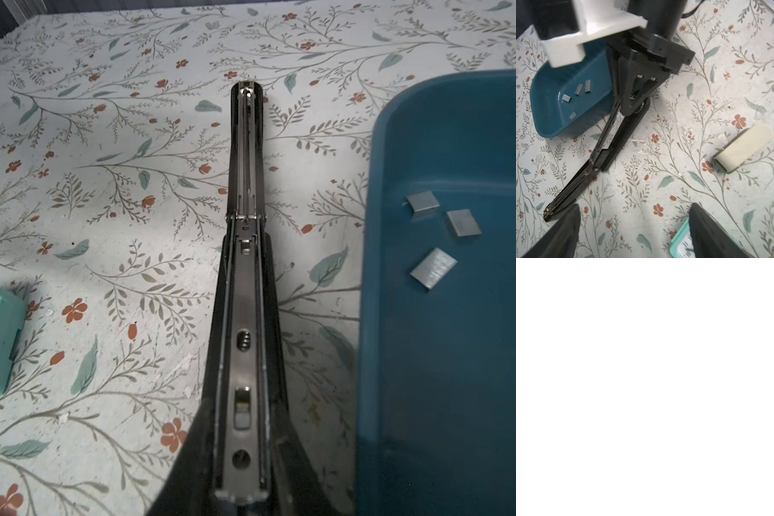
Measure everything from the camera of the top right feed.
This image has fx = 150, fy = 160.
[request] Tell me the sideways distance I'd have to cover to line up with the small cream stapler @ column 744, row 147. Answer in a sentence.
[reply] Laterally, the small cream stapler @ column 744, row 147 lies away from the gripper tips by 12.9 centimetres right.
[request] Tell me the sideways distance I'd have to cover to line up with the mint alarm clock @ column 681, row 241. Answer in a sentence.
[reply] Laterally, the mint alarm clock @ column 681, row 241 lies away from the gripper tips by 6.1 centimetres right.
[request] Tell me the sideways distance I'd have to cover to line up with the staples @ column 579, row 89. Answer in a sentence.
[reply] Laterally, the staples @ column 579, row 89 lies away from the gripper tips by 12.3 centimetres left.
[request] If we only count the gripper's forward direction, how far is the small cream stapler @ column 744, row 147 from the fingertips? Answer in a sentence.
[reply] Looking down the gripper's axis, the fingertips are behind the small cream stapler @ column 744, row 147 by 7.7 centimetres.
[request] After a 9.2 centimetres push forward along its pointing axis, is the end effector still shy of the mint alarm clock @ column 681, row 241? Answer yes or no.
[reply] no
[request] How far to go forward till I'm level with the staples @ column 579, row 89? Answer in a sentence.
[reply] The along-axis distance from the fingertips to the staples @ column 579, row 89 works out to 28.0 centimetres.
